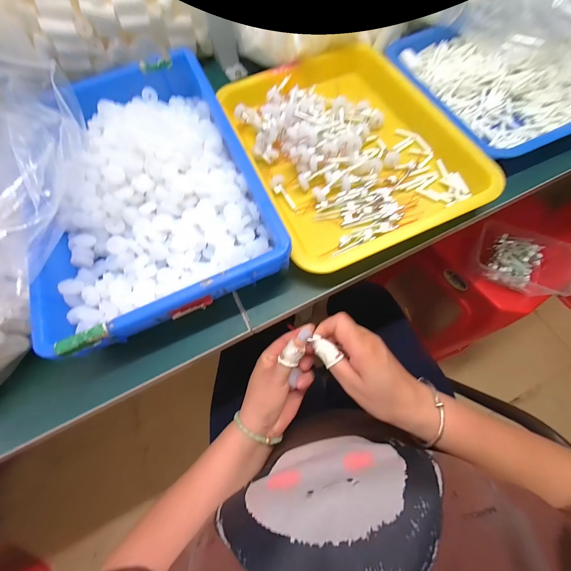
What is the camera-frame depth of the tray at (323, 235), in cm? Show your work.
Opposite edges: (291, 260), (498, 166)
Real span parallel to the image plane ≈ 29.4 cm
Apparent span = √((498 - 291)² + (260 - 166)²) = 227 px
Focal length ≈ 260 px
Depth = focal length × real span / apparent span = 260 × 29.4 / 227 = 33.7 cm
